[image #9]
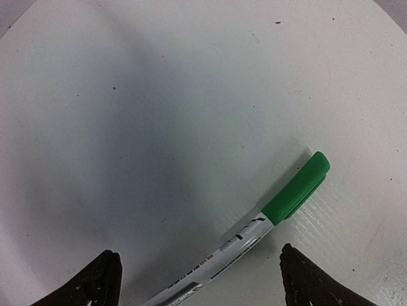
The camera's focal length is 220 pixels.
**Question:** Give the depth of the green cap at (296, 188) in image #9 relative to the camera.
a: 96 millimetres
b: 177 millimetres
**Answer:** a

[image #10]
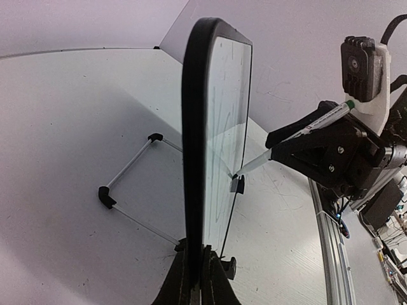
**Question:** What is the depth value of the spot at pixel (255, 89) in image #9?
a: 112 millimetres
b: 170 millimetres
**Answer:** a

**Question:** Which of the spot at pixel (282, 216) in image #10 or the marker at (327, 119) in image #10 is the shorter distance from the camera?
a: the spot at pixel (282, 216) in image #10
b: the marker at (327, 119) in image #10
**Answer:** b

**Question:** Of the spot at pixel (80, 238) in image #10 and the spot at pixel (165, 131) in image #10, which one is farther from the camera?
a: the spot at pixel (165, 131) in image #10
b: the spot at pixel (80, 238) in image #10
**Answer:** a

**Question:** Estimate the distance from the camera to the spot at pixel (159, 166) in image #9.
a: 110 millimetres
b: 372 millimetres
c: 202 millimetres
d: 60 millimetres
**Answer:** a

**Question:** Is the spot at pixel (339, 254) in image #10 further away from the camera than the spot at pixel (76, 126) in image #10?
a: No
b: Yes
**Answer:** b

